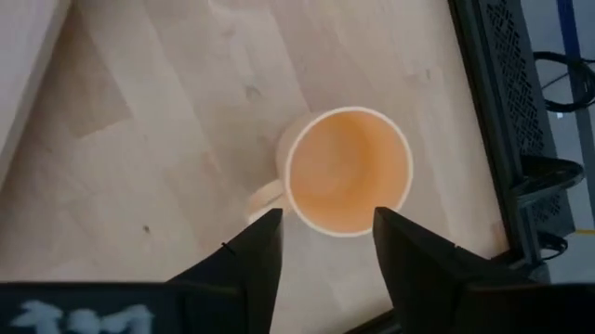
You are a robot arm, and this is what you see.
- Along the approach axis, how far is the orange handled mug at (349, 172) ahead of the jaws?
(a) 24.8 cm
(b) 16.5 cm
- (b)
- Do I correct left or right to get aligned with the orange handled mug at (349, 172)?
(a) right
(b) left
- (a)
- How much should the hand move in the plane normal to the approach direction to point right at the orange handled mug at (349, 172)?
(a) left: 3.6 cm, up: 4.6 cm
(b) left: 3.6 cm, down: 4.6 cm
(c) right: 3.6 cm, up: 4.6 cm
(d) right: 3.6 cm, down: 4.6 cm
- (d)
